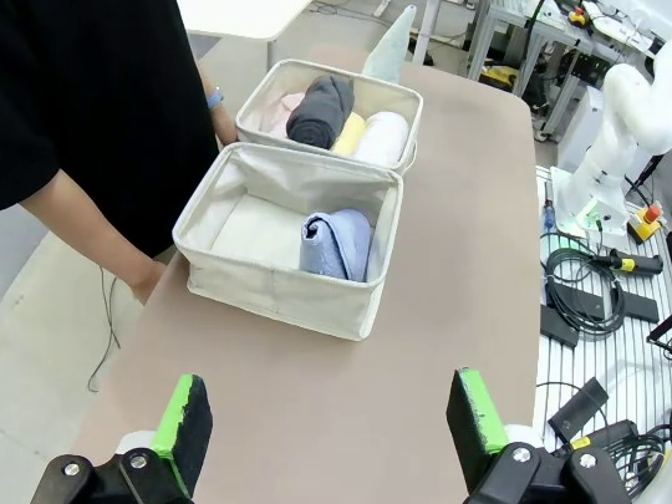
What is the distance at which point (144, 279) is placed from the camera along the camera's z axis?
0.679 meters

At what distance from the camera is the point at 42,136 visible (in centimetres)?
46.6

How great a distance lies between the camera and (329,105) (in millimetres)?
744

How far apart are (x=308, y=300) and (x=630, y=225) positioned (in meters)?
0.952

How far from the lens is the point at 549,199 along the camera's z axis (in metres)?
1.077

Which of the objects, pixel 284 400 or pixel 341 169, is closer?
pixel 284 400

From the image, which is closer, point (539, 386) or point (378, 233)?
point (378, 233)

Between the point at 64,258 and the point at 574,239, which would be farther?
the point at 64,258

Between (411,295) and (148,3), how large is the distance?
577 millimetres

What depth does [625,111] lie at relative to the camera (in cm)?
78.5

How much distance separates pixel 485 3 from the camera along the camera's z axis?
2.075 m

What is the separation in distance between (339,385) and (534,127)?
7.611ft

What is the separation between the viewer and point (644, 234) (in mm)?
1003

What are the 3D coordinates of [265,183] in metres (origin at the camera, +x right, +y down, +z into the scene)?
(-0.113, -0.111, 0.719)

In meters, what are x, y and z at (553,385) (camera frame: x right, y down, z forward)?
(0.423, 0.255, 0.780)

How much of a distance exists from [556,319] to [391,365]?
17.58 inches

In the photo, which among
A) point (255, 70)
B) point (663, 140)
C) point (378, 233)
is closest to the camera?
point (378, 233)

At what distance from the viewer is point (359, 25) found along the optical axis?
10.147 feet

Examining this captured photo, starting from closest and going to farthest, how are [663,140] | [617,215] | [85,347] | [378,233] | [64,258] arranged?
1. [378,233]
2. [663,140]
3. [617,215]
4. [85,347]
5. [64,258]

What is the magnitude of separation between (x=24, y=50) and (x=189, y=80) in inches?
11.87

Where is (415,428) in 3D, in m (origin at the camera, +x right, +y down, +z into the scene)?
(0.107, 0.236, 0.567)

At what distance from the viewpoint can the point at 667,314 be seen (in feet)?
2.948

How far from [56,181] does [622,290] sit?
44.22 inches
